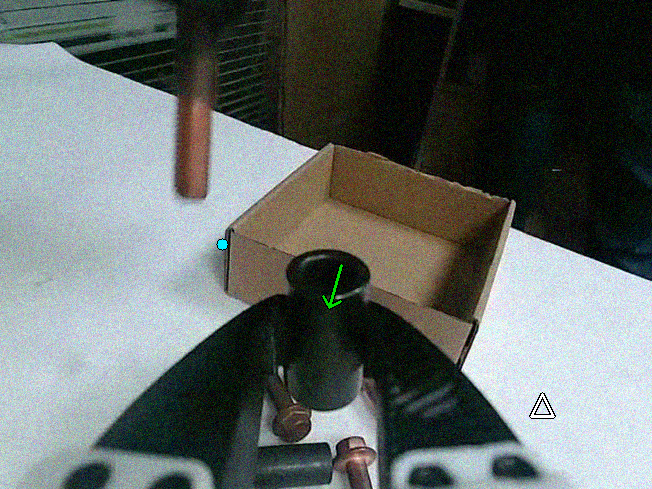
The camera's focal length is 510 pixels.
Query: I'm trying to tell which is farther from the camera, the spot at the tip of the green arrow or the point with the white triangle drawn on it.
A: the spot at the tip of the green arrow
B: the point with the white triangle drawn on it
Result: B
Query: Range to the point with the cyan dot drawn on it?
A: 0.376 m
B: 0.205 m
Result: A
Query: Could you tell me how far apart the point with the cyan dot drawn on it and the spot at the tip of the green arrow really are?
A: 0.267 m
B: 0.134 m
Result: A
